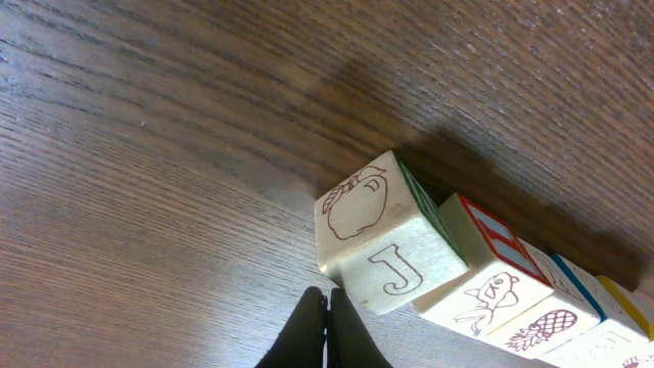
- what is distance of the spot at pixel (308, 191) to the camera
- 107mm, roughly.
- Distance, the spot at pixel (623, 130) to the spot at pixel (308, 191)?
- The distance is about 100mm.
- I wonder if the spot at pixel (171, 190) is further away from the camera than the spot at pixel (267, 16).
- yes
